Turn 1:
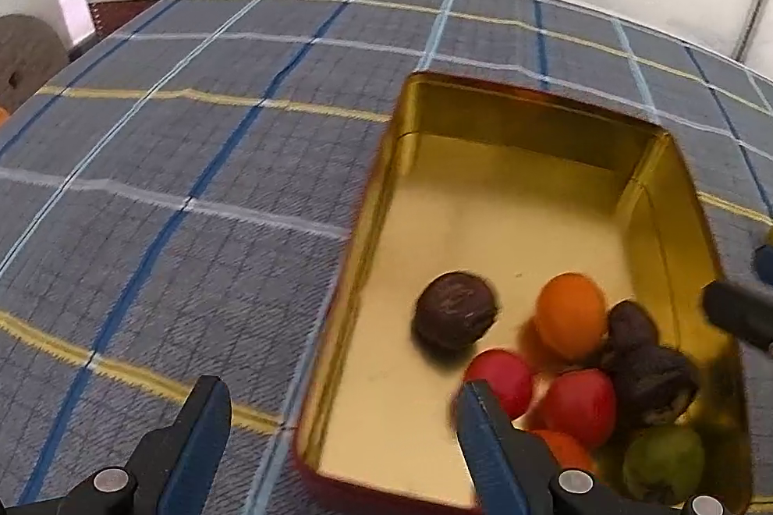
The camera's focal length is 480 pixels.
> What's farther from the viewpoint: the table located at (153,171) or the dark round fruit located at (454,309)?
The table is further.
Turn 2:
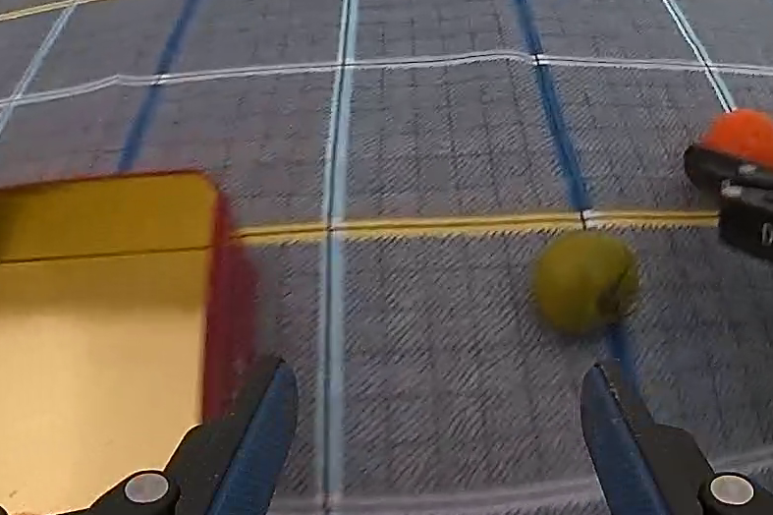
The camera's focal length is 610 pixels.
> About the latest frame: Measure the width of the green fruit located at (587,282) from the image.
Close to 3.8 centimeters.
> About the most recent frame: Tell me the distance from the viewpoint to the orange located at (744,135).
I'd say 24.0 centimeters.
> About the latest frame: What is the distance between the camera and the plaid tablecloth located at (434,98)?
Depth: 29.1 centimeters.
